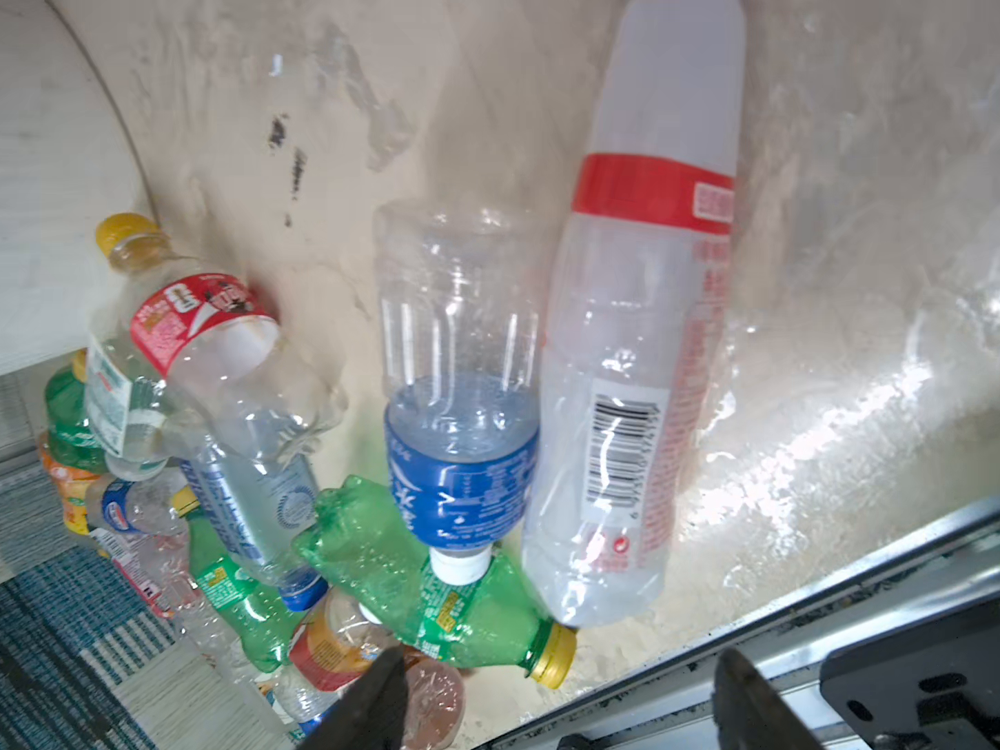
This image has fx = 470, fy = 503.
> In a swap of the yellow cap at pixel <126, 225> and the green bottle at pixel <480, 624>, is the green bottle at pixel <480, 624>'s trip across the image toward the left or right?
left
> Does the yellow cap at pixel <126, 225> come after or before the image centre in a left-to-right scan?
before
